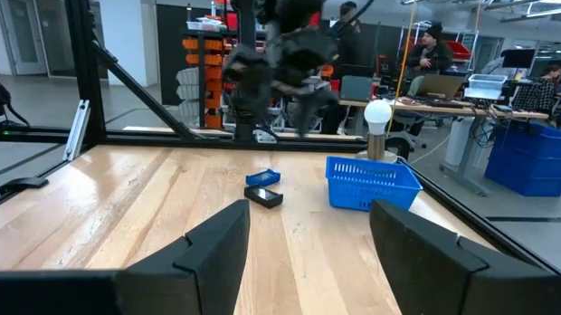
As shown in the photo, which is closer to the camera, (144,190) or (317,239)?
(317,239)

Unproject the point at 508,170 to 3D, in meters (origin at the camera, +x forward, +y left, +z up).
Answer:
(2.847, -2.227, -0.128)

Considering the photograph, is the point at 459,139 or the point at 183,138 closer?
the point at 183,138

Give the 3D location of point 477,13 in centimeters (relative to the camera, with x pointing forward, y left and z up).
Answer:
(423.0, -283.1, 207.7)

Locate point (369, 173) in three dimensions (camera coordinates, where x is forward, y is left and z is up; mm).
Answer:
(564, -170, -30)

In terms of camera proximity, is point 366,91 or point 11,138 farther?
point 366,91

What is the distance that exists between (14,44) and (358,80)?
16.012 ft

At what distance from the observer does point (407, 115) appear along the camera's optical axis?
8.447ft

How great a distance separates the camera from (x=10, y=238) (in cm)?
35.7

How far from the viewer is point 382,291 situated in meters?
0.314

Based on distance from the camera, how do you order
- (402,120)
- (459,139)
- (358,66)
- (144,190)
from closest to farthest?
(144,190)
(358,66)
(402,120)
(459,139)

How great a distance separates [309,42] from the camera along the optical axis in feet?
1.305

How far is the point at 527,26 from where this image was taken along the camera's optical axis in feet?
13.960

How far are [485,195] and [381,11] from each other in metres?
2.805

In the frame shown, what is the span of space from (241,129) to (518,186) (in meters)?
3.114

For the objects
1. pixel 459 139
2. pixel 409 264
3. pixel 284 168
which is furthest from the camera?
pixel 459 139

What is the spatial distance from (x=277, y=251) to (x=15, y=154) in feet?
10.186

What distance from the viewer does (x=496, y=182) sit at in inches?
117.55

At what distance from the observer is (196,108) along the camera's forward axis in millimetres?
3078

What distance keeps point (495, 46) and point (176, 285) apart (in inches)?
221.59

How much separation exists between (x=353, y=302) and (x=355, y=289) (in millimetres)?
20

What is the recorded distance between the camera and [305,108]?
436 millimetres

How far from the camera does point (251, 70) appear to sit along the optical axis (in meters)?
0.405
